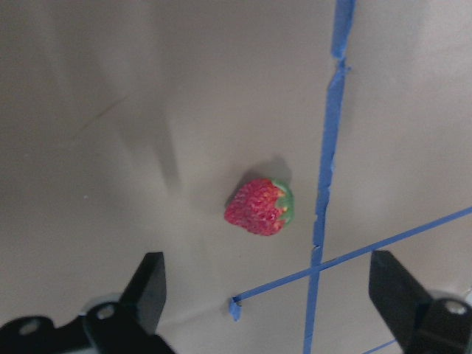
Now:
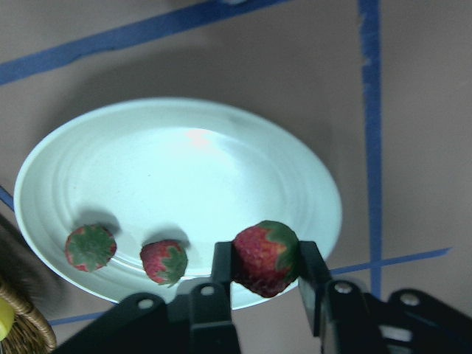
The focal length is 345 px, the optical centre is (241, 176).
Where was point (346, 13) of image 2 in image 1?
out of view
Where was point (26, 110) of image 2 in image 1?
out of view
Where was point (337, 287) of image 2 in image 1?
on the gripper
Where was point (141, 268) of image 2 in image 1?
out of view
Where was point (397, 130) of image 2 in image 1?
out of view
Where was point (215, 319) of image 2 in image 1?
on the gripper
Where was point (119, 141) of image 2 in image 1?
out of view
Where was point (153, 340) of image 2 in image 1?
on the gripper
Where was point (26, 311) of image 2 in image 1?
out of view
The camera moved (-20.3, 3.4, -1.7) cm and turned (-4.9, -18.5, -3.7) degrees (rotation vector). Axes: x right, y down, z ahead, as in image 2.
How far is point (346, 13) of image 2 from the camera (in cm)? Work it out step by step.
Match in image 1: out of view, so can't triangulate
Depth by eye ≈ 15.7 cm
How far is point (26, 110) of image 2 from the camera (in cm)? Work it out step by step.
Match in image 1: out of view, so can't triangulate
Depth by eye ≈ 18.2 cm
